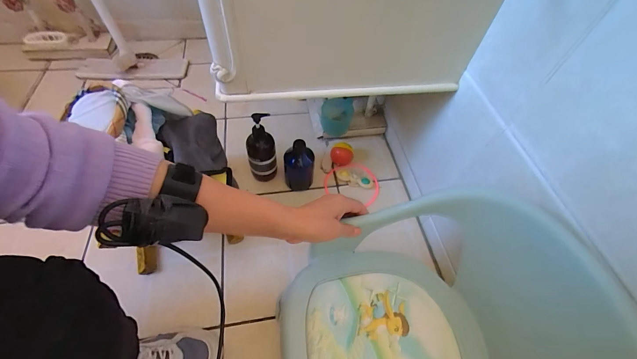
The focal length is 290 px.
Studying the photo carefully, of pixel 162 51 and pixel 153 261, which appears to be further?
pixel 162 51

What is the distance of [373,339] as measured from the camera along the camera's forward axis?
42.6 centimetres

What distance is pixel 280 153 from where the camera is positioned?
94.1cm

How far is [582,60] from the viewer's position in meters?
0.35

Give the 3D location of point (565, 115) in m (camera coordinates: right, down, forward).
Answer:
(0.322, -0.084, 0.377)

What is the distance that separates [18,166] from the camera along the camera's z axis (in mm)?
216

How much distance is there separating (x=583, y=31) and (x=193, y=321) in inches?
31.10

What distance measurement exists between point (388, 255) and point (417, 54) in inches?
14.54

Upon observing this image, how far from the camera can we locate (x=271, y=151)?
73.9cm

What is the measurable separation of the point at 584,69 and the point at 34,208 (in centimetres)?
58.9

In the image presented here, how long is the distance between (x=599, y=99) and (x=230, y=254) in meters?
0.69

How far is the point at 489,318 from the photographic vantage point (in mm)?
418

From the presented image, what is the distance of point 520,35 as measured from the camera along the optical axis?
0.42 meters

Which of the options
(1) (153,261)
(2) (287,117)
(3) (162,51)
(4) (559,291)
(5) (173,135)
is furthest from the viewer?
(3) (162,51)

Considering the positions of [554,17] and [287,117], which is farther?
[287,117]

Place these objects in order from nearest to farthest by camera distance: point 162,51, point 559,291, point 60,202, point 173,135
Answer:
point 60,202
point 559,291
point 173,135
point 162,51

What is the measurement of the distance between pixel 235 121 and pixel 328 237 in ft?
2.44

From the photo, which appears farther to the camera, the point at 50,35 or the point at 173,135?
the point at 50,35

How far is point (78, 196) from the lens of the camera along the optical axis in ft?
0.84

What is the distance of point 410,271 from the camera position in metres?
0.48

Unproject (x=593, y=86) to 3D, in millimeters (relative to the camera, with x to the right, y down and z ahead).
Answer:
(328, -110, 345)

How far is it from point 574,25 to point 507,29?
0.348 ft

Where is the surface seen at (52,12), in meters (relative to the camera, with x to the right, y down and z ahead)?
(-0.975, -0.610, 1.063)
